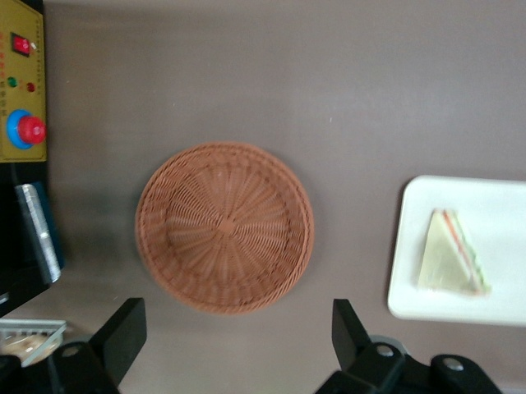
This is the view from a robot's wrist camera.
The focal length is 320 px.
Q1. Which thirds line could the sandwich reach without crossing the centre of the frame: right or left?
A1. Right.

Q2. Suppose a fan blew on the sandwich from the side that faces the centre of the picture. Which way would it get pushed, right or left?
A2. Right.

